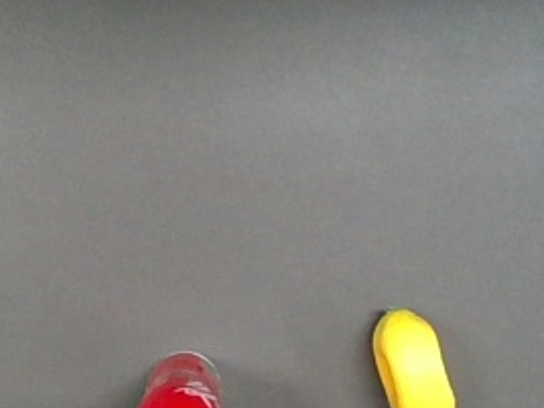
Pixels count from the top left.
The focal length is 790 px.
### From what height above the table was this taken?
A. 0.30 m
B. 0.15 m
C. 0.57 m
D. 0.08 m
C. 0.57 m

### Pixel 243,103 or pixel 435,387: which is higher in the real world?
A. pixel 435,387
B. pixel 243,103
A. pixel 435,387

